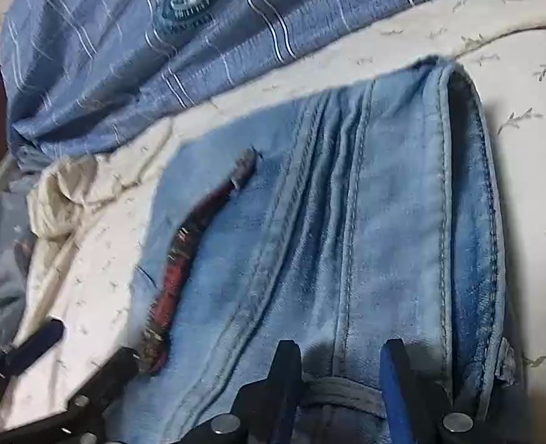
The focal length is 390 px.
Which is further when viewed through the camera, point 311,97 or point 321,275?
point 311,97

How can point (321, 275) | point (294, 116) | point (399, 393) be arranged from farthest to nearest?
point (294, 116)
point (321, 275)
point (399, 393)

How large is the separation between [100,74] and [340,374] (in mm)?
551

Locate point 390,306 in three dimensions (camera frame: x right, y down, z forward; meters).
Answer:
(0.039, 0.029, 0.123)

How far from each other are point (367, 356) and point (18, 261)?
22.49 inches

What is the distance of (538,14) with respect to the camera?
200mm

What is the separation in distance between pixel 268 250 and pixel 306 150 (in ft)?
0.162

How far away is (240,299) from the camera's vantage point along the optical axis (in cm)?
14.9

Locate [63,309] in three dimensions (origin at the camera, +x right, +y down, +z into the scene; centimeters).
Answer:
(-25.2, 9.6, 39.7)

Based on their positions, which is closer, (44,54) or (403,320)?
(403,320)

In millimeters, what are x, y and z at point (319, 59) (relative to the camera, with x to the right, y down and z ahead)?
(43, -171, 373)

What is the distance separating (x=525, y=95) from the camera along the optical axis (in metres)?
0.171

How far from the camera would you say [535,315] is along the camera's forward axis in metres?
0.114

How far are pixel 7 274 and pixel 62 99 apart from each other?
0.302 m

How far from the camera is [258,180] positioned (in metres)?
0.177

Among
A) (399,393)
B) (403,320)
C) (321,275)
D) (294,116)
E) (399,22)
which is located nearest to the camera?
(399,393)

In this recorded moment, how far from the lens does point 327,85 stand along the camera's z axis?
327 millimetres

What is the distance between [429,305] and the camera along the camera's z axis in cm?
11.6

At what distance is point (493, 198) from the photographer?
133 millimetres

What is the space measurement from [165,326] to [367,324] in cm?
8.9

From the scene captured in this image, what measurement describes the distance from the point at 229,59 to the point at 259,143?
0.301 meters

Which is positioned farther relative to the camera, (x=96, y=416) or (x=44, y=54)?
(x=44, y=54)

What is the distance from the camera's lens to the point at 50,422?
144 millimetres
